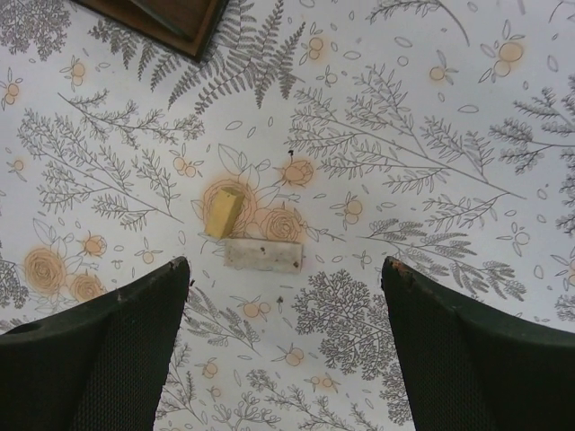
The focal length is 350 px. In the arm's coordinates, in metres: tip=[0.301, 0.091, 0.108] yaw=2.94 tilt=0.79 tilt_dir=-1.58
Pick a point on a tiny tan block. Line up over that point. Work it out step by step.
Tiny tan block: pixel (226, 206)
Where the gripper would land: (313, 232)
Offset right in the image ≈ -0.054 m
Offset up in the image ≈ 0.020 m
Image right, in the arm's axes = (cos(yaw), sin(yaw)) = (cos(2.94), sin(2.94)) = (-0.980, 0.200)
Image up, in the arm's axes = (-sin(yaw), cos(yaw)) = (-0.200, -0.980)
Move = offset right × image right + offset up × image up = -0.054 × (-0.980, 0.200) + 0.020 × (-0.200, -0.980) = (0.049, -0.030) m
New position = tip + move = (0.301, 0.091) + (0.049, -0.030) = (0.350, 0.061) m
Length of the move = √(0.049² + (-0.030)²) = 0.057 m
Lined up to begin with (within 0.02 m)? 0.057 ≥ 0.02, so no
